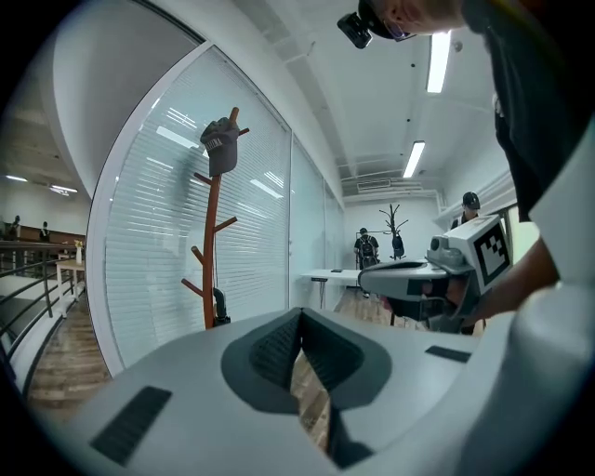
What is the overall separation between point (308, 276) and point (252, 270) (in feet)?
1.777

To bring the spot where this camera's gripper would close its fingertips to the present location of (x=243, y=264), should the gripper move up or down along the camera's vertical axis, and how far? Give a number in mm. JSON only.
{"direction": "down", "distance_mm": 86}

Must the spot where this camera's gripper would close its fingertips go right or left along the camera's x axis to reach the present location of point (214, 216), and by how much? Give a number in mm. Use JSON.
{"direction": "left", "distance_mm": 281}

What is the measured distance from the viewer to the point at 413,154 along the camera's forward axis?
1.873 metres

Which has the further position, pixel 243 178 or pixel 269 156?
pixel 269 156

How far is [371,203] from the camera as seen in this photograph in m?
3.583

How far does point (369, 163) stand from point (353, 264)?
263.6 cm

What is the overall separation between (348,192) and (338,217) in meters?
1.120

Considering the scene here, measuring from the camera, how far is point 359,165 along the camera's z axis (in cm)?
322.4

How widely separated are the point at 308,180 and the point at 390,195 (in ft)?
9.619

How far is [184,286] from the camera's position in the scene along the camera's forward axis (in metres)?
0.429

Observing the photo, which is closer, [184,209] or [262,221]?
[184,209]

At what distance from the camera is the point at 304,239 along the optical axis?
136.5 cm

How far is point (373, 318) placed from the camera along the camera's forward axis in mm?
1829

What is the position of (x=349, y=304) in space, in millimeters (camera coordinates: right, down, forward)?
(978, 1284, 2464)

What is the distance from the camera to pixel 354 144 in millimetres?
2567

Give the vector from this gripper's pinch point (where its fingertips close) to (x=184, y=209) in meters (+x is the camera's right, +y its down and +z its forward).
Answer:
(-0.446, -0.162, 0.340)

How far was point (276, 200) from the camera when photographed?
992mm

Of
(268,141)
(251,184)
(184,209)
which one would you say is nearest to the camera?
(184,209)

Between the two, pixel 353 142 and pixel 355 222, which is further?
pixel 355 222

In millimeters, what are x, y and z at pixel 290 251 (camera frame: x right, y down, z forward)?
(-61, 110, 1119)

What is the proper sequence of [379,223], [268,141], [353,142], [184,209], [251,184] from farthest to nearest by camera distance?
[379,223] → [353,142] → [268,141] → [251,184] → [184,209]

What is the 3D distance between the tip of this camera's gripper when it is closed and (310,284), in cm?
142.4

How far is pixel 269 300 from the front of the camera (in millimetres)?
854

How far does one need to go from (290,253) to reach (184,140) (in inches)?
38.16

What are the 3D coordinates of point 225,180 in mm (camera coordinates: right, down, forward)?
(-359, -282, 621)

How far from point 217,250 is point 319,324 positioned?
61.8 centimetres
